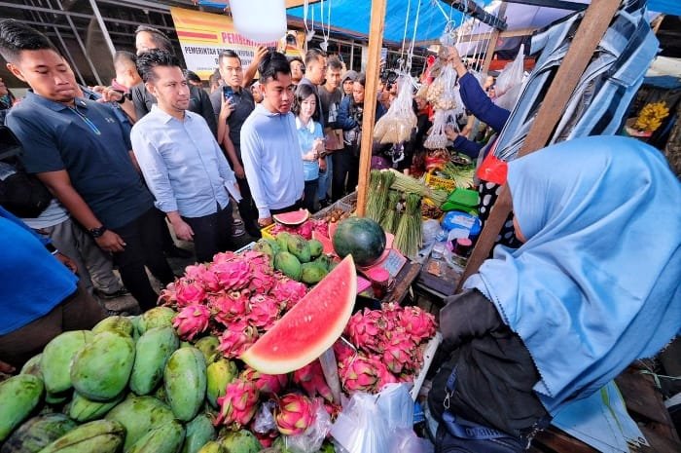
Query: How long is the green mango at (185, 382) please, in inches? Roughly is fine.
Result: 6 in
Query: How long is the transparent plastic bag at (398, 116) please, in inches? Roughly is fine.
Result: 16 in
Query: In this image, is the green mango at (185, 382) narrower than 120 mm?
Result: yep
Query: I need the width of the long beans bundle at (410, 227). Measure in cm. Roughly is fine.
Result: 11 cm
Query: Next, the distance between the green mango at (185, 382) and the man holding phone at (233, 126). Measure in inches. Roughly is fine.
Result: 66 in
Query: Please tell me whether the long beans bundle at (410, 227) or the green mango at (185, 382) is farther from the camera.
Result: the long beans bundle
